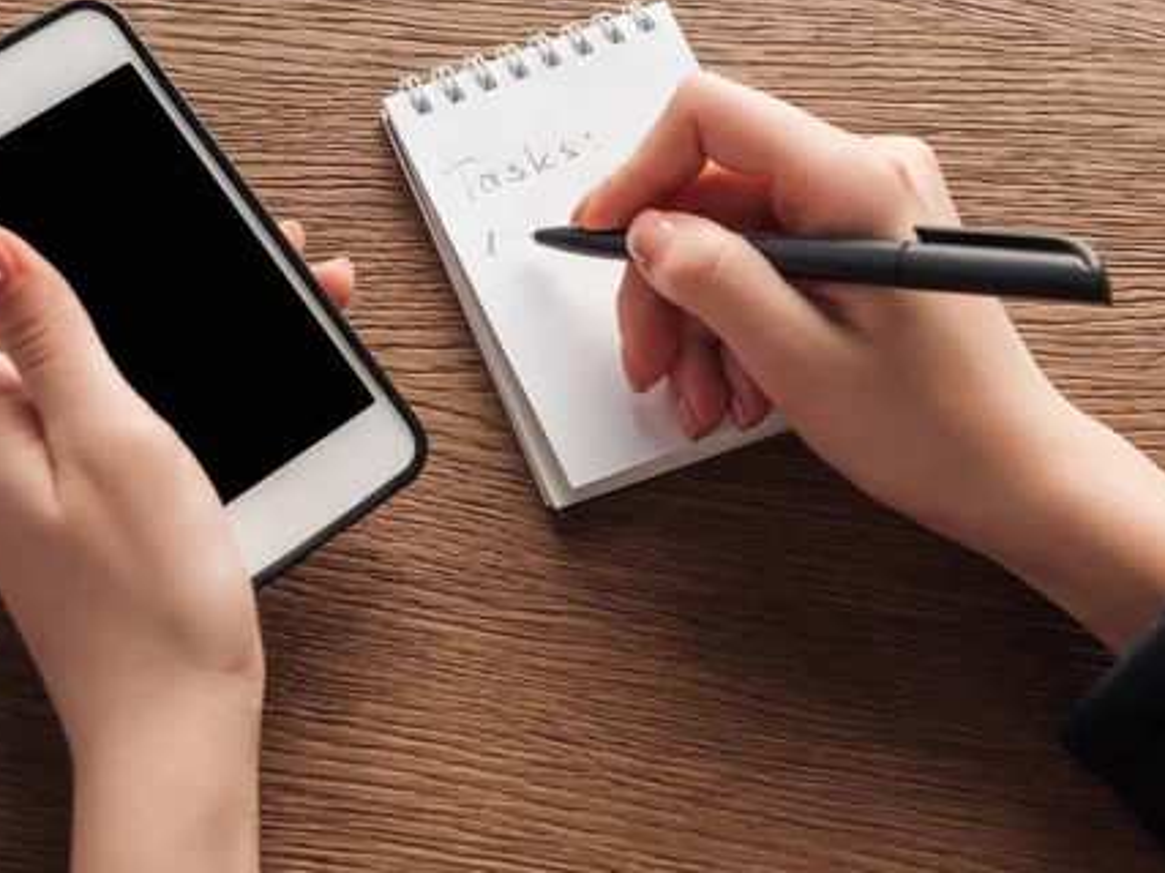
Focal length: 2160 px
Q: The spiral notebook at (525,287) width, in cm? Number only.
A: 8.2
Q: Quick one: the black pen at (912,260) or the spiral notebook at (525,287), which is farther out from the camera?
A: spiral notebook
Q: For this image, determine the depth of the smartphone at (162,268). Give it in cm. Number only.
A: 51.7
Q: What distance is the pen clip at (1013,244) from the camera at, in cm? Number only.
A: 47.8
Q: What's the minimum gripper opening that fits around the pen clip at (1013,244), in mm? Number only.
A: 4
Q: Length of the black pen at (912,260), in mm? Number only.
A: 127
